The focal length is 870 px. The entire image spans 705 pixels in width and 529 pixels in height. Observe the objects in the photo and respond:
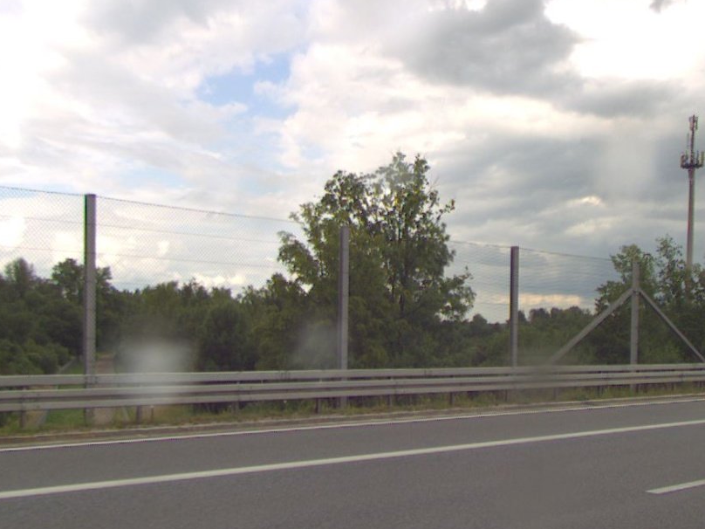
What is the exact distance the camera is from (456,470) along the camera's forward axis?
979cm

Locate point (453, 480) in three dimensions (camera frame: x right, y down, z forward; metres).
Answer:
(1.09, 2.23, 9.14)

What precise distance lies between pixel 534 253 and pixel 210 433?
1281 cm

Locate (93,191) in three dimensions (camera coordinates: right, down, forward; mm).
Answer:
(-4695, -1263, 15927)

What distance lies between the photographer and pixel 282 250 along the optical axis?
1564 inches

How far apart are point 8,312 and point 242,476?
7.26m

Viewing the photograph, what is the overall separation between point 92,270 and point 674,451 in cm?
1032

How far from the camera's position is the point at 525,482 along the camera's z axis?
29.7 feet

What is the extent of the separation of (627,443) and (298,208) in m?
27.6

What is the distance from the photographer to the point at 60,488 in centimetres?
859

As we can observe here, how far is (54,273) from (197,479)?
7291 millimetres

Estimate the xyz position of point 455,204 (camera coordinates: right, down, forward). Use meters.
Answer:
(5.46, -2.99, 46.03)

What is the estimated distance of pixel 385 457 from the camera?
1090 cm

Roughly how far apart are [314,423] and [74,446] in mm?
4652

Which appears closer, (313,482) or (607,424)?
(313,482)

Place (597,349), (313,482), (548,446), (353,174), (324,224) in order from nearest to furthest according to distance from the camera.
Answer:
1. (313,482)
2. (548,446)
3. (324,224)
4. (353,174)
5. (597,349)

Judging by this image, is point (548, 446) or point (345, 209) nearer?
point (548, 446)

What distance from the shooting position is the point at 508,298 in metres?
23.2

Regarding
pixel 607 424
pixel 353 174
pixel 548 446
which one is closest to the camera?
pixel 548 446

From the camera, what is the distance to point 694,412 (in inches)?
711

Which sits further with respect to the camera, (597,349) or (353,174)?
(597,349)

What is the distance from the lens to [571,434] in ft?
44.9

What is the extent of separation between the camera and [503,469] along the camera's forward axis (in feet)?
32.5
